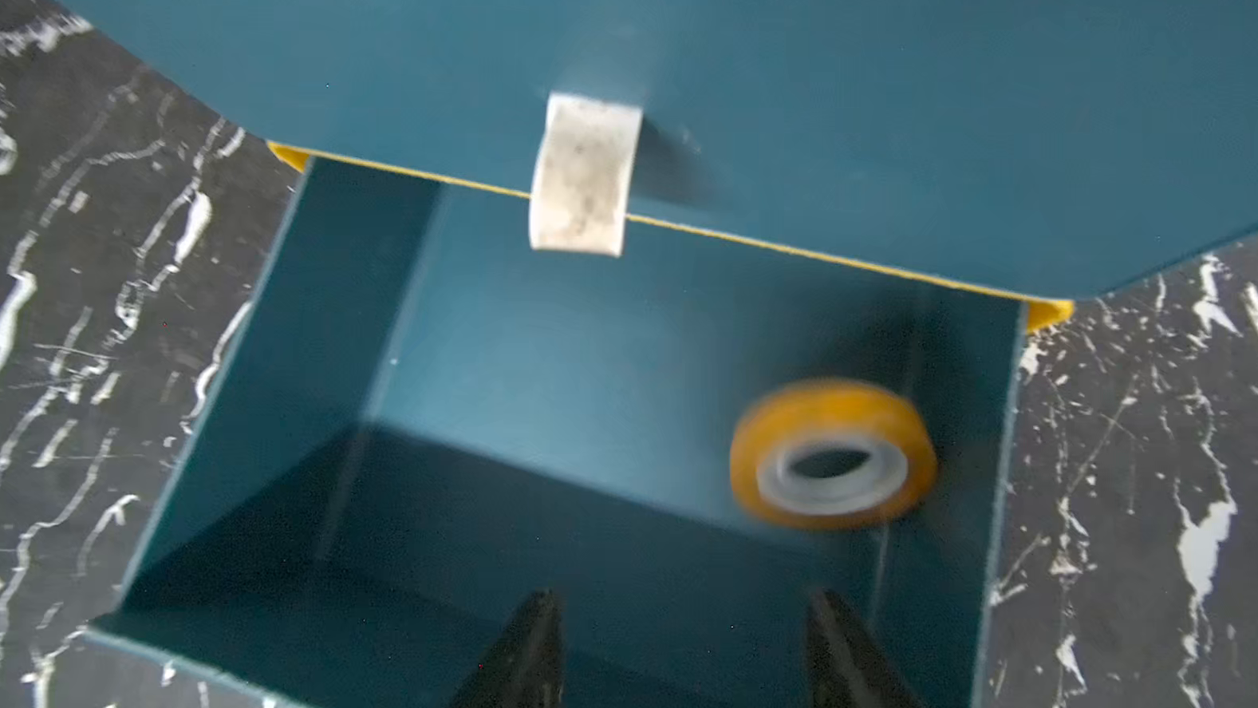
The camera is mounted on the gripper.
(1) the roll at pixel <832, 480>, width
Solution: 6 centimetres.
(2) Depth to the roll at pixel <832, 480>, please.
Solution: 16 centimetres.
